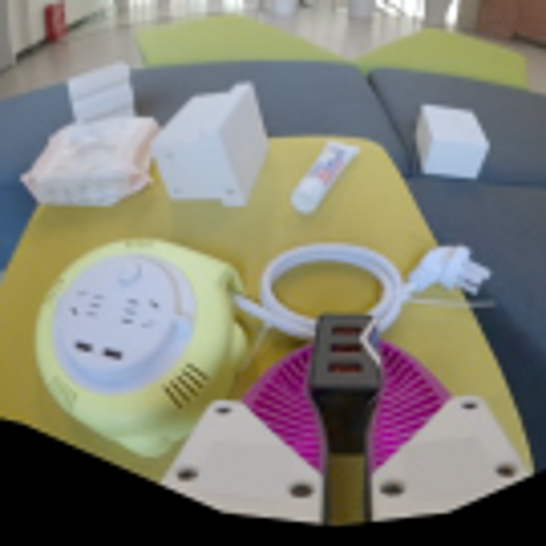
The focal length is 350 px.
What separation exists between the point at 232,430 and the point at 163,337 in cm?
10.2

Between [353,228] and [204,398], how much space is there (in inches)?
7.51

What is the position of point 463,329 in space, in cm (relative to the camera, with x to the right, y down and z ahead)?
(13.4, 4.6, 22.9)

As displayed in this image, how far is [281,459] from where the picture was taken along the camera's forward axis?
83 millimetres

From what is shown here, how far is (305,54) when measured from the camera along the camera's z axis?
0.813m

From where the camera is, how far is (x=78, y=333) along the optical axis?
0.184m

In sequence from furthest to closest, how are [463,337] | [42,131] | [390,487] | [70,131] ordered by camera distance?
[42,131] > [70,131] > [463,337] > [390,487]

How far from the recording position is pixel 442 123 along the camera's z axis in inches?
16.06

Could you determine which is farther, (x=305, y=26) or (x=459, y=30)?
(x=459, y=30)

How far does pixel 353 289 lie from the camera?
0.847 ft

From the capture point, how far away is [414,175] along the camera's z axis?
1.426 feet

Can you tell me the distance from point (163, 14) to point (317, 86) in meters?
4.568

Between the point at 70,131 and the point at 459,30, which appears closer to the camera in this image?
the point at 70,131

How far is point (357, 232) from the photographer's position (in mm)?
296

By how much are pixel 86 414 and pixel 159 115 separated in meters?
0.521

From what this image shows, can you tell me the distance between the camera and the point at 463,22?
3225 mm

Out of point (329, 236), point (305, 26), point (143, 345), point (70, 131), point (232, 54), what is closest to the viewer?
point (143, 345)

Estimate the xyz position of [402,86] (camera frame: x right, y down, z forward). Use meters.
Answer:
(0.259, -0.379, 0.619)

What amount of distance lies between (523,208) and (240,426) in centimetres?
44.7

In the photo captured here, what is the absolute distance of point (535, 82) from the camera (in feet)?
6.404

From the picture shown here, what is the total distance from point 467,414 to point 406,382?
0.097 ft

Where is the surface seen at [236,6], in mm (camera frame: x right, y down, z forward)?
(-646, -3410, 3665)

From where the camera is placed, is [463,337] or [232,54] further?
[232,54]
